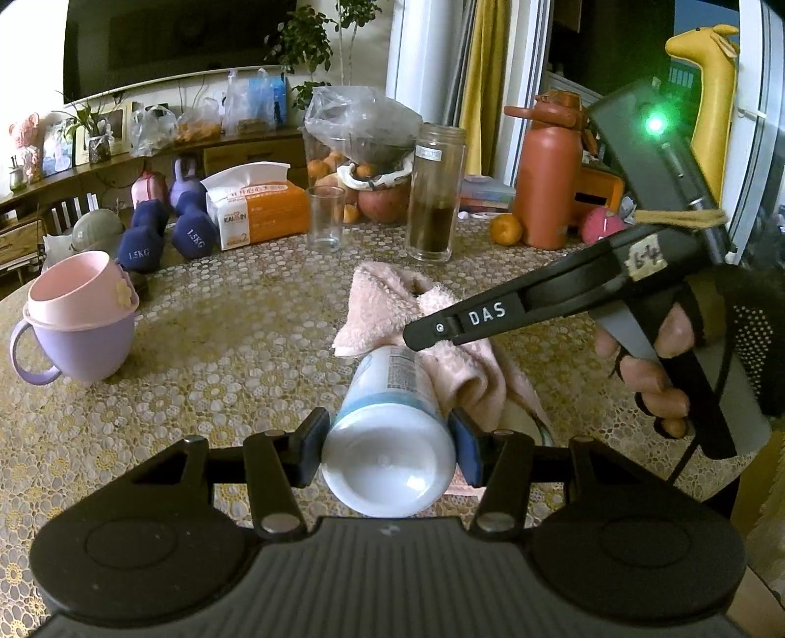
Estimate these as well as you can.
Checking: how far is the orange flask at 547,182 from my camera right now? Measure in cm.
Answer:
51.4 centimeters
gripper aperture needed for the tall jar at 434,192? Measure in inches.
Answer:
2.5 inches
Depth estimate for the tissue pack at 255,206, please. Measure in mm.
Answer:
461 millimeters
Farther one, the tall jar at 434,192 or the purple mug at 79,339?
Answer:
The tall jar
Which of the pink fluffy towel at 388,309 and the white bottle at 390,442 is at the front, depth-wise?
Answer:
The white bottle
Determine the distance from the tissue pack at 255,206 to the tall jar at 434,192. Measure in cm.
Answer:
24.1 centimeters
